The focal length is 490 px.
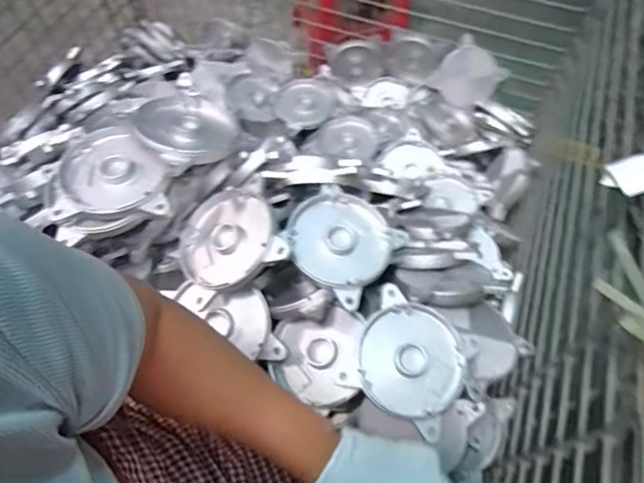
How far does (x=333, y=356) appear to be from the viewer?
24.95 inches

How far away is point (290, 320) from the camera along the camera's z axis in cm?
67.4

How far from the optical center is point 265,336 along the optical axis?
0.647 m

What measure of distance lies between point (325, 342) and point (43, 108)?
835mm

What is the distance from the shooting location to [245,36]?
1392 millimetres

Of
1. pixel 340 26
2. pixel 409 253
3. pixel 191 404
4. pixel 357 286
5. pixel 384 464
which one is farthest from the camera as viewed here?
pixel 340 26

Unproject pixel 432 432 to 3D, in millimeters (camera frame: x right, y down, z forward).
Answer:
(133, 230, 582)

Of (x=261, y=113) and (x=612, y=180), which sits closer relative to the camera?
(x=612, y=180)

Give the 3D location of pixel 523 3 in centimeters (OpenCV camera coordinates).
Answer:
(43.5, -51.4, 104.4)

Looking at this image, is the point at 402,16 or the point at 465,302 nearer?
the point at 465,302

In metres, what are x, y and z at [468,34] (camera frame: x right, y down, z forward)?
(0.343, -0.484, 1.138)

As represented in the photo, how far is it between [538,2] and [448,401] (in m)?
0.879

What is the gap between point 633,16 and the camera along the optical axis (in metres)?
1.259

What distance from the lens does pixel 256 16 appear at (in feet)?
5.698

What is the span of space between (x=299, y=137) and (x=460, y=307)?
600mm

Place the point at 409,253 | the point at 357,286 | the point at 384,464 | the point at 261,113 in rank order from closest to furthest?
the point at 384,464, the point at 357,286, the point at 409,253, the point at 261,113

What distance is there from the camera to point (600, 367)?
1.478 ft

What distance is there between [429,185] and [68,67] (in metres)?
0.860

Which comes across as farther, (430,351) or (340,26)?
(340,26)

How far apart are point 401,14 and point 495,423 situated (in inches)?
38.18

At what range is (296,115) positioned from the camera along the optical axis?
110.8cm

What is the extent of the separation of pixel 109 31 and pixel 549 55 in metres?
1.133

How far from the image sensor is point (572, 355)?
52.4cm
